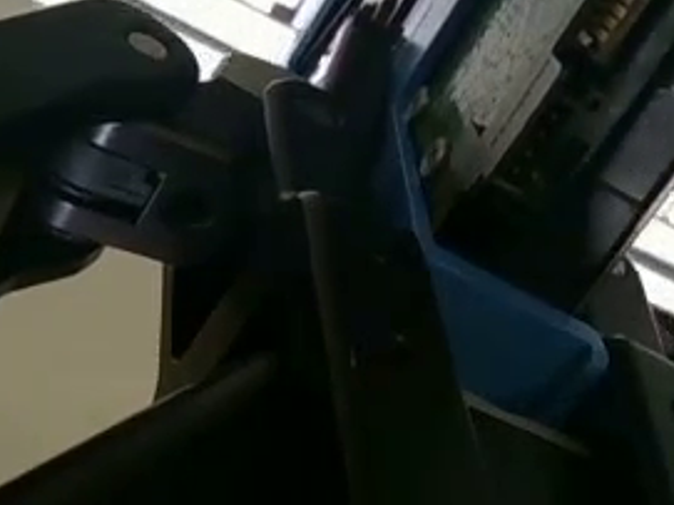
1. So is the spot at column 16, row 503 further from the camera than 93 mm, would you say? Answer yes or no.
no
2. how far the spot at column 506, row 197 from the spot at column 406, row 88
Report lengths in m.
Straight-line distance, the spot at column 506, row 197 to the spot at column 406, row 88: 0.025 m.
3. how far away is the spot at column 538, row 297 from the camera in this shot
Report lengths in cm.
The spot at column 538, row 297 appears at a camera distance of 11.1 cm.
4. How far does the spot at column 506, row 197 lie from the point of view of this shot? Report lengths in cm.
Relative to the camera, the spot at column 506, row 197 sits at a depth of 11.1 cm.
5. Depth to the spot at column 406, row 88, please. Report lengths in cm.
The spot at column 406, row 88 is at a depth of 12.8 cm.
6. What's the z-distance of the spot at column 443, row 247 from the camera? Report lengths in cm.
Relative to the camera, the spot at column 443, row 247 sits at a depth of 11.3 cm.
